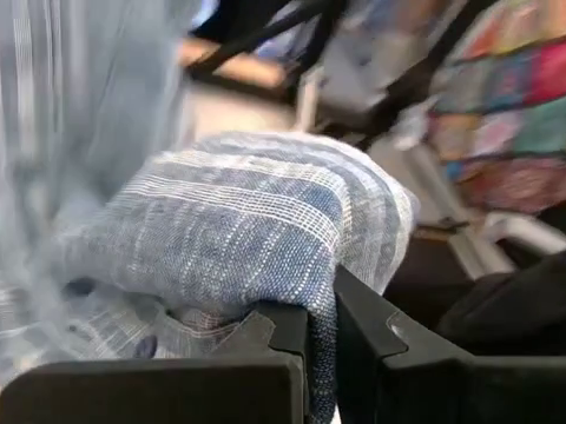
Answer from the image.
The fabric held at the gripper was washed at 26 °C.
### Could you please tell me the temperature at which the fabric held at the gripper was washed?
It was washed at 26 °C.

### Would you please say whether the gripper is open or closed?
The gripper is closed, with the fabric pinched between its jaws.

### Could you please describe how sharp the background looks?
Blurry and out of focus.

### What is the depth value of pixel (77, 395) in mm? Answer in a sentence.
Pixel (77, 395) has a depth from the camera of 35 mm.

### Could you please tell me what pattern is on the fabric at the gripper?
It has pale stripes and dashed lines on a blue-grey background.

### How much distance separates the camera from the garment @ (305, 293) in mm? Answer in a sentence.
The estimated depth of the garment @ (305, 293) from the camera is 80 mm.

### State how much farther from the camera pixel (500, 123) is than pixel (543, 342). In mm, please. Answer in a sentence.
Along the depth axis, pixel (500, 123) lies beyond pixel (543, 342) by 1501 mm.

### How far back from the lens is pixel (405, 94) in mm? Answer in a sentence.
The estimated depth of pixel (405, 94) from the camera is 867 mm.

